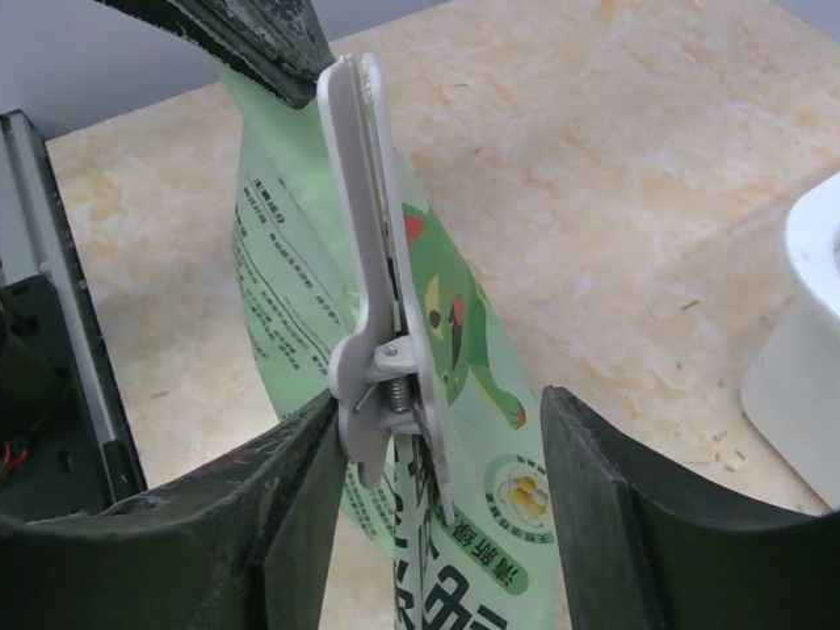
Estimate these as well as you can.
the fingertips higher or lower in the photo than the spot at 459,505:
higher
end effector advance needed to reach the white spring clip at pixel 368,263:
1 cm
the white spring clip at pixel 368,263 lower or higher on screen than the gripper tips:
higher
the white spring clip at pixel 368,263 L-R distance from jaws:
2 cm left
